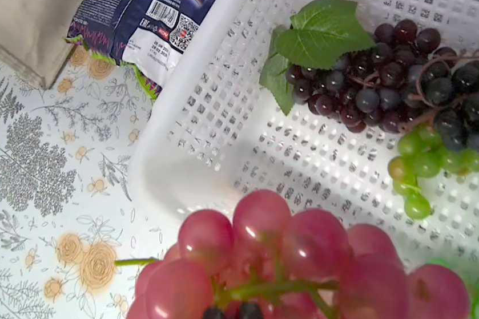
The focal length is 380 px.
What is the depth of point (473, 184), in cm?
30.2
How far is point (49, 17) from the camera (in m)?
0.480
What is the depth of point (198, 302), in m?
0.096
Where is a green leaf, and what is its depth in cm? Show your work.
Pixel: (325, 33)
Edges: (282, 55), (356, 16)
Apparent size = √((356 − 282)² + (55 − 16)²) = 84 px
True size ≈ 6.6 cm
Distance = focal length × true size ÷ apparent size = 380 × 6.6 ÷ 84 = 29.9 cm
